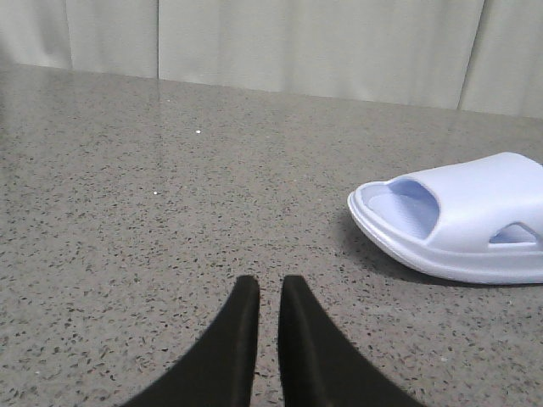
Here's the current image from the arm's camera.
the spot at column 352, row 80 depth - 60.8 centimetres
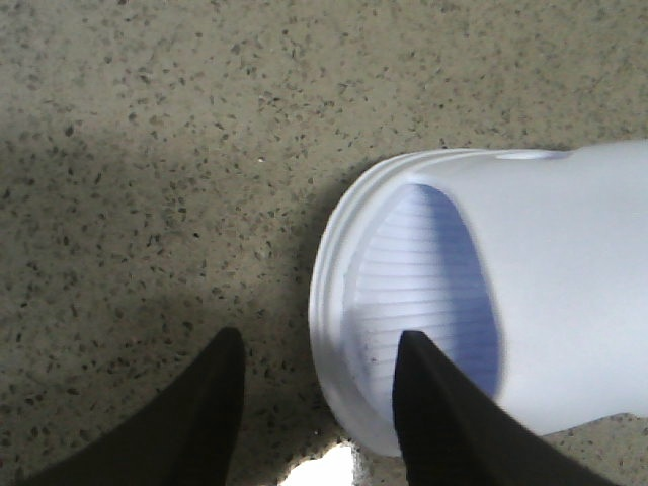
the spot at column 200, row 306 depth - 15.7 centimetres
